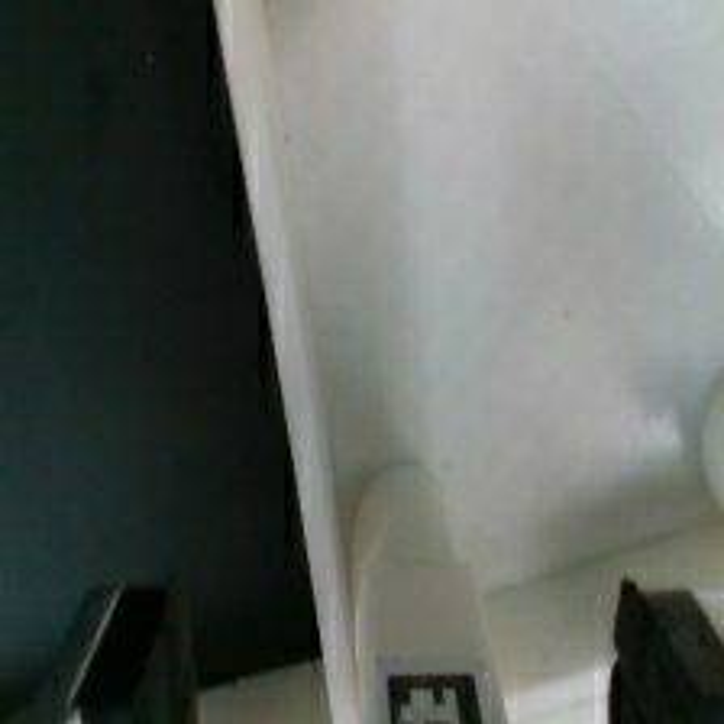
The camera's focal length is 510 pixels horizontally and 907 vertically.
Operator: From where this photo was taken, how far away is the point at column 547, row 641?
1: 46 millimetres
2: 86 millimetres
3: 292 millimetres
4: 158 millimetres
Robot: 4
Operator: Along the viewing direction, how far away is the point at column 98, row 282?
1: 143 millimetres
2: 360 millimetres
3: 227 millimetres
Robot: 1
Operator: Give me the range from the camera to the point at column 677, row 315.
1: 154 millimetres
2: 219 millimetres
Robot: 1
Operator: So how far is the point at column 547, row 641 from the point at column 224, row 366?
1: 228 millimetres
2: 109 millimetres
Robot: 2
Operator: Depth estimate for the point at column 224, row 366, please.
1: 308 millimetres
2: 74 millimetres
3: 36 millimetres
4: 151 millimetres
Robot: 4
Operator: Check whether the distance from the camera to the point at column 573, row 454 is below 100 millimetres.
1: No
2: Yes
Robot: 1
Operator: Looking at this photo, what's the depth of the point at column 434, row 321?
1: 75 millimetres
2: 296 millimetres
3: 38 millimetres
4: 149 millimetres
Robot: 4
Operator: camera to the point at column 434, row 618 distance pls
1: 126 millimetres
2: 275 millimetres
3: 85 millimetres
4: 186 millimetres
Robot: 1
